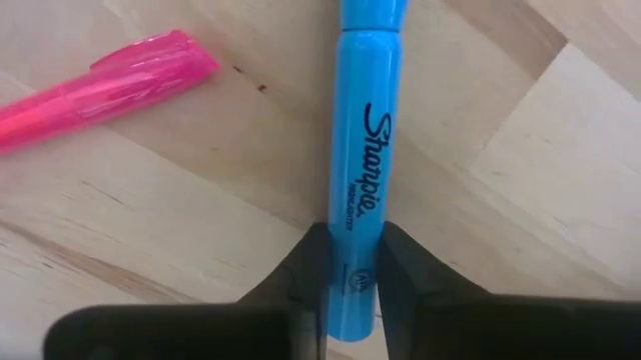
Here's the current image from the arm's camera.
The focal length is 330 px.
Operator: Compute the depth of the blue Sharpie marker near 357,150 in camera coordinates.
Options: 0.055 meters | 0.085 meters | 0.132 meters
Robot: 0.085 meters
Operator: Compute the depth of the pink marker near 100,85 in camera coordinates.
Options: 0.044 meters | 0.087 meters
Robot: 0.087 meters
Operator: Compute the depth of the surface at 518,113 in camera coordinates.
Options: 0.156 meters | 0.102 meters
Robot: 0.102 meters
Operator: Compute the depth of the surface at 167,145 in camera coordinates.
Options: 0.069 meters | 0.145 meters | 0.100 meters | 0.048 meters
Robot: 0.100 meters
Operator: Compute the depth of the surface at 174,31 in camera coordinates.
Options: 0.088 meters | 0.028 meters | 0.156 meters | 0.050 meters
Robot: 0.088 meters
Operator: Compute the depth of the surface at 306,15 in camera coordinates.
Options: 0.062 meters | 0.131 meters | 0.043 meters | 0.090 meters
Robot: 0.090 meters
